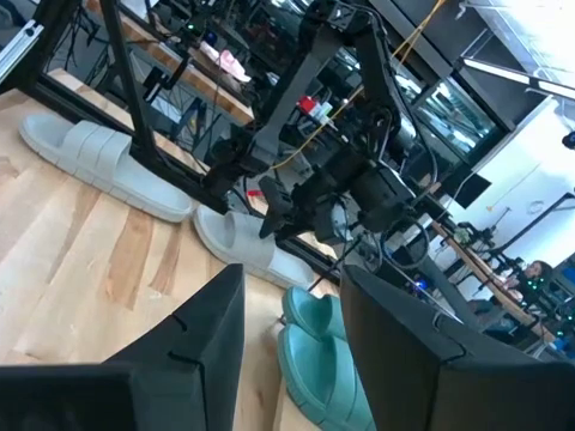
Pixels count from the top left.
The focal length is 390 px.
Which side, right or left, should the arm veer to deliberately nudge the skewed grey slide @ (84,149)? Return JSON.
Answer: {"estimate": "left"}
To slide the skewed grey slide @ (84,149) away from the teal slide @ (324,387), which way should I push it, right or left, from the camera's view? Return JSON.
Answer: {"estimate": "left"}
